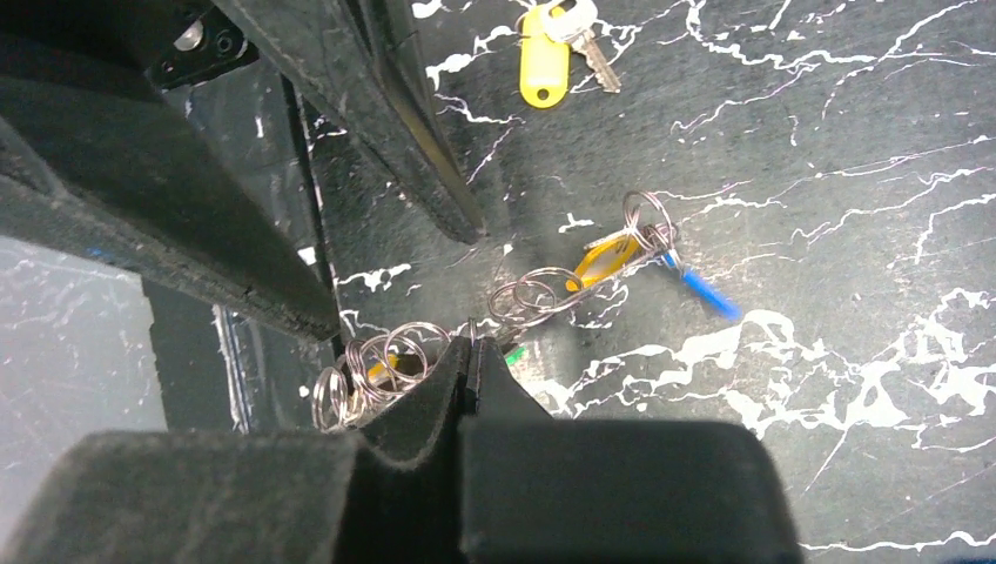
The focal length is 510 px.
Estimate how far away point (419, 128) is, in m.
0.096
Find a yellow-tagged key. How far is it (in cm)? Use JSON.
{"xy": [544, 65], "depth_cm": 23.9}
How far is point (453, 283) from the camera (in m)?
0.258
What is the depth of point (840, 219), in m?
0.216
